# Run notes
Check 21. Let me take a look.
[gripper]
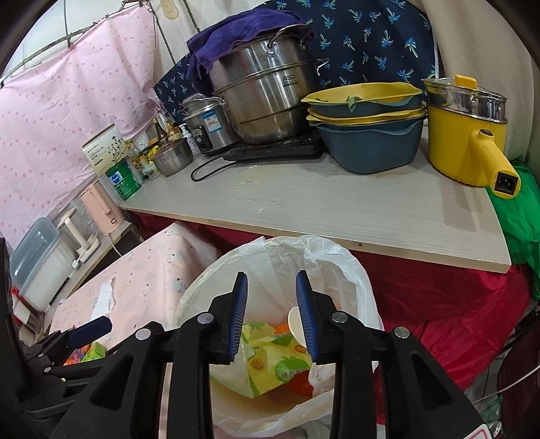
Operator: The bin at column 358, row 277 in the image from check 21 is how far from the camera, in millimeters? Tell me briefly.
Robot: Close to 196mm.
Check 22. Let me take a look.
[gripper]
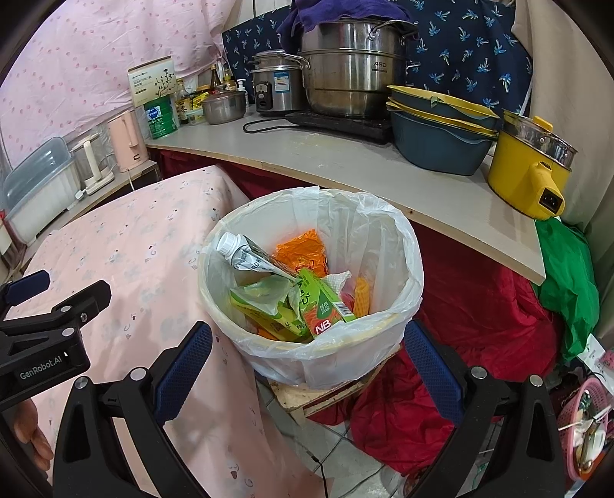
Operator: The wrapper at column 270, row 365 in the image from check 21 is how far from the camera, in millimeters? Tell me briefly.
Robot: 233mm or so.
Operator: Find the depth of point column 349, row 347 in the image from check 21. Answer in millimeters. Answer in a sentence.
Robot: It's 61mm away.
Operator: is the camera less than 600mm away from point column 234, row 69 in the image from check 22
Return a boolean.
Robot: False
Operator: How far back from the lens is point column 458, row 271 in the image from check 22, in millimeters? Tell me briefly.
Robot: Somewhere near 383mm.
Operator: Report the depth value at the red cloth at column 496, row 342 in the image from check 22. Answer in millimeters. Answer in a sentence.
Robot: The red cloth at column 496, row 342 in the image from check 22 sits about 385mm away.
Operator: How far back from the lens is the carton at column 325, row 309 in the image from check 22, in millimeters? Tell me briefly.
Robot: Around 283mm.
